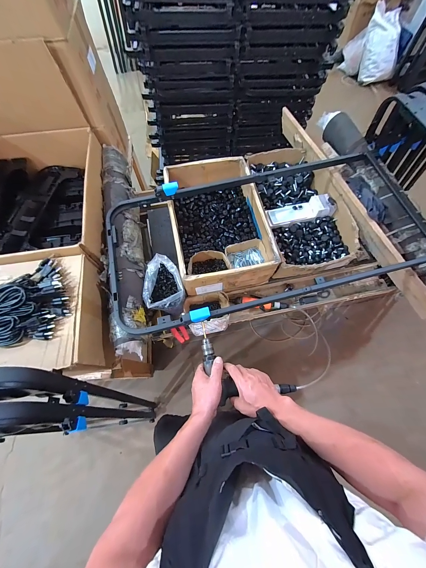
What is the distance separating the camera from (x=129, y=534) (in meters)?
0.339

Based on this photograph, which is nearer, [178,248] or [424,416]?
[178,248]

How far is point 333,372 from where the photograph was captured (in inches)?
67.74

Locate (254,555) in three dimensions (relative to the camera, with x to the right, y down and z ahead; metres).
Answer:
(0.043, 0.283, 0.232)

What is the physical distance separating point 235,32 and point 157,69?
445 millimetres

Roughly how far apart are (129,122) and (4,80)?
73.98 inches

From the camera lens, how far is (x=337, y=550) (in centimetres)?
20.9

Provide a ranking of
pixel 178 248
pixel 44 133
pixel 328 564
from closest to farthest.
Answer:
1. pixel 328 564
2. pixel 178 248
3. pixel 44 133

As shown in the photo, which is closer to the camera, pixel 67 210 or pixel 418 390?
pixel 67 210

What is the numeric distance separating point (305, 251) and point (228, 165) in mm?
492

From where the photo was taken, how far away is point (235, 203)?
1.000 meters

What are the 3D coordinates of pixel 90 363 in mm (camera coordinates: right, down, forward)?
(-352, 229, 639)

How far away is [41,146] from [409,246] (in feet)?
4.909

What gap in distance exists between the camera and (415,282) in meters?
0.731

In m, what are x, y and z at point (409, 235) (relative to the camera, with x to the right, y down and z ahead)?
(0.694, -0.171, 0.784)

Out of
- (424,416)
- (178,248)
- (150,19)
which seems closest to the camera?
(178,248)

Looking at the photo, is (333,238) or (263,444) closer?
(263,444)

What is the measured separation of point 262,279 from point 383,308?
48.57 inches

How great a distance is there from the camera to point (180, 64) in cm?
122.5

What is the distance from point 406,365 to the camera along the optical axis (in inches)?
58.09

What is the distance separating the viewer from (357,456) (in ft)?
1.254

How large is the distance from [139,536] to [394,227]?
1.097 m

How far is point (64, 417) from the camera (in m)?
0.557
